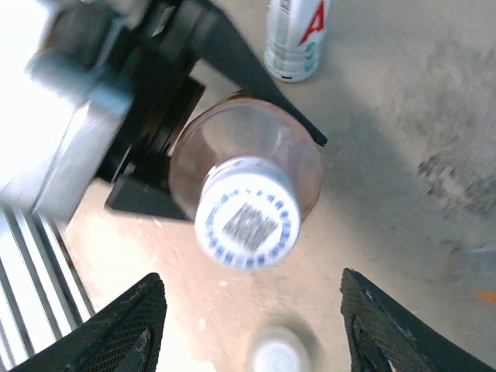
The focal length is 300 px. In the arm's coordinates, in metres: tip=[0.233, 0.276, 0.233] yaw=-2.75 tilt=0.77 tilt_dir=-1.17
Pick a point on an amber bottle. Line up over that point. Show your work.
Amber bottle: at (302, 155)
Spot straight below the gripper: (254, 277)
Error right in the image ≈ 0.020 m
Error up in the image ≈ 0.050 m
Image right, in the arm's axes = (cos(yaw), sin(yaw)) = (cos(-2.75), sin(-2.75)) = (-0.924, -0.382)
Image up, in the arm's axes = (-sin(yaw), cos(yaw)) = (0.382, -0.924)
Move = error right × image right + error up × image up = 0.020 × (-0.924, -0.382) + 0.050 × (0.382, -0.924) = (0.001, -0.054) m
Target = tip + move = (0.233, 0.276) + (0.001, -0.054) = (0.234, 0.222) m
Distance to move = √(0.001² + (-0.054)²) = 0.054 m
Lined up before the move (within 0.02 m)? 0.054 ≥ 0.02, so no
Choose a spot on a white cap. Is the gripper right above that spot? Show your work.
White cap: at (248, 223)
Spot straight below the gripper: (254, 277)
Error right in the image ≈ -0.001 m
Error up in the image ≈ 0.018 m
Image right, in the arm's axes = (cos(yaw), sin(yaw)) = (cos(-2.75), sin(-2.75)) = (-0.924, -0.382)
Image up, in the arm's axes = (-sin(yaw), cos(yaw)) = (0.382, -0.924)
Move = error right × image right + error up × image up = -0.001 × (-0.924, -0.382) + 0.018 × (0.382, -0.924) = (0.008, -0.016) m
Target = tip + move = (0.233, 0.276) + (0.008, -0.016) = (0.241, 0.260) m
Distance to move = √(0.008² + (-0.016)²) = 0.018 m
Lined up (within 0.02 m)? 0.018 < 0.02, so yes
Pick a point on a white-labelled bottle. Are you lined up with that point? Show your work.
White-labelled bottle: at (298, 39)
Spot straight below the gripper: (254, 277)
Error right in the image ≈ 0.045 m
Error up in the image ≈ 0.227 m
Image right, in the arm's axes = (cos(yaw), sin(yaw)) = (cos(-2.75), sin(-2.75)) = (-0.924, -0.382)
Image up, in the arm's axes = (-sin(yaw), cos(yaw)) = (0.382, -0.924)
Move = error right × image right + error up × image up = 0.045 × (-0.924, -0.382) + 0.227 × (0.382, -0.924) = (0.045, -0.227) m
Target = tip + move = (0.233, 0.276) + (0.045, -0.227) = (0.278, 0.049) m
Distance to move = √(0.045² + (-0.227)²) = 0.231 m
Lined up (within 0.02 m)? 0.231 ≥ 0.02, so no
